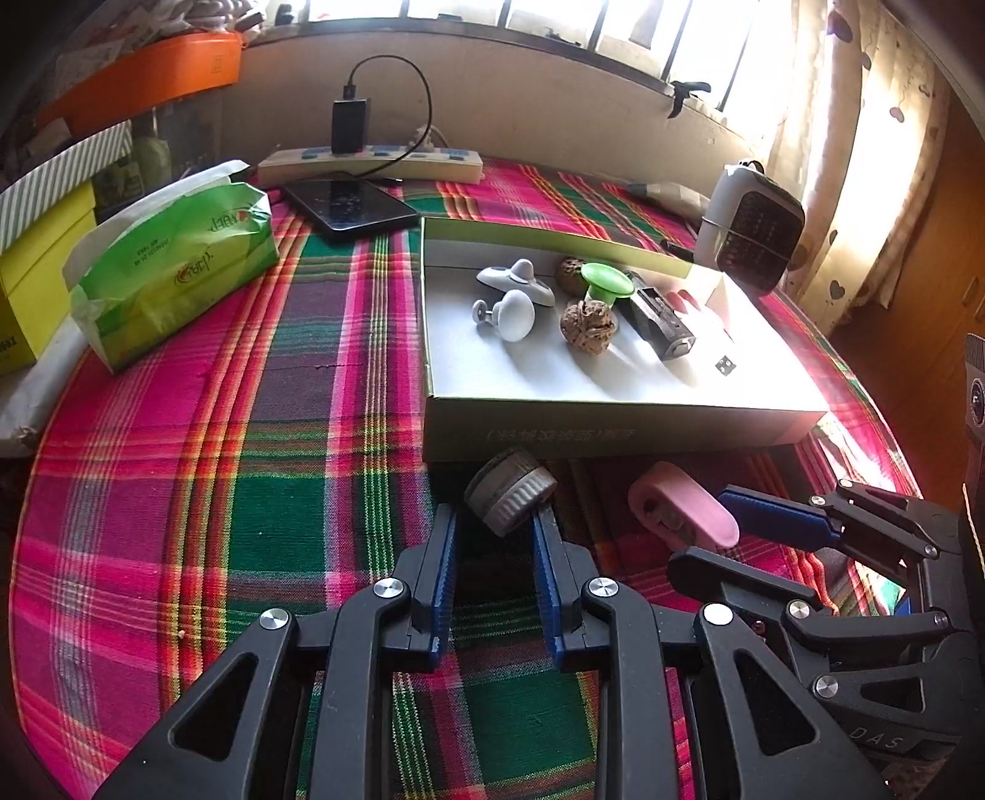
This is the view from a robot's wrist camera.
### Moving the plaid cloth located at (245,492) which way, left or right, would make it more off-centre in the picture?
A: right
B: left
B

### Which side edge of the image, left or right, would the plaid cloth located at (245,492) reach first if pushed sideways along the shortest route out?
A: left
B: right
A

